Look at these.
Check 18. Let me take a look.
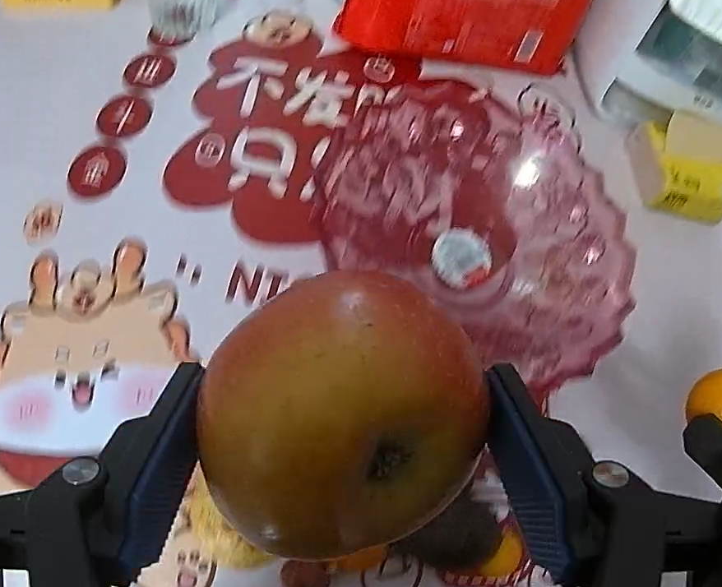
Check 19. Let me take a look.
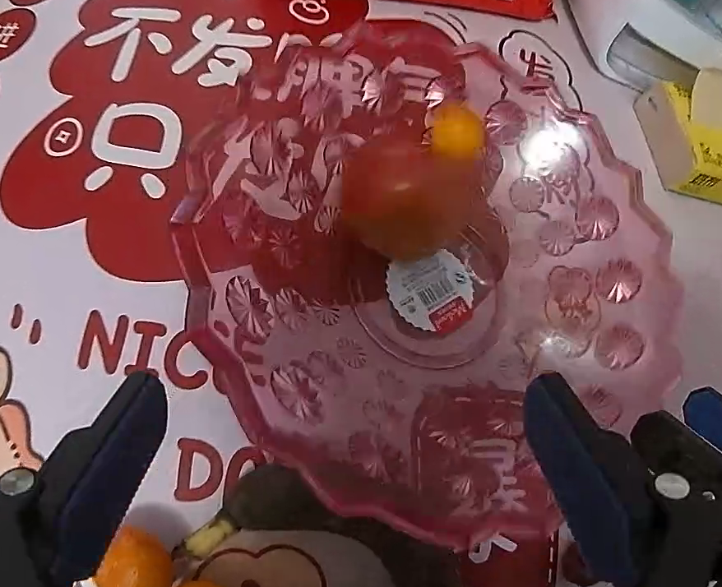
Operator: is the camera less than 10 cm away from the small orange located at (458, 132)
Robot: no
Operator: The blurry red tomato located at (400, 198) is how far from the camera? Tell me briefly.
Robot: About 24.4 cm from the camera.
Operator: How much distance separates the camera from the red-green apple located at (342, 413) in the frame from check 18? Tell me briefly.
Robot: Maybe 8.5 cm.
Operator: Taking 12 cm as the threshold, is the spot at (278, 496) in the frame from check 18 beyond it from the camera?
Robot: no
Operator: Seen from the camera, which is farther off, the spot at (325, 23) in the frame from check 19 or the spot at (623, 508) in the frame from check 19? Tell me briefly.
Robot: I'd go with the spot at (325, 23) in the frame from check 19.
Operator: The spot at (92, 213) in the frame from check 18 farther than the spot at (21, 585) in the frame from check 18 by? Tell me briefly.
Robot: I'd say 12.4 cm.
